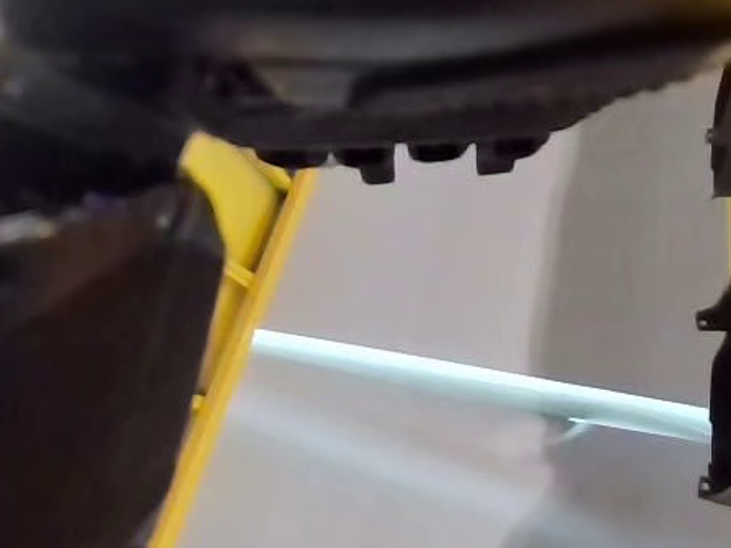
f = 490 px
**Question:** Roughly how far is point 69,79 from point 385,30 in the actual scene in m?
**Answer:** Roughly 0.038 m

**Question:** What's the depth to point 514,98 in m?
**Answer:** Roughly 0.063 m

**Question:** How far is point 265,12 from where the picture was taken in m?
**Answer:** Roughly 0.048 m

**Question:** Tell me how far into the scene point 336,7 sits, measured from the camera. Measure in m.
**Answer:** Roughly 0.048 m

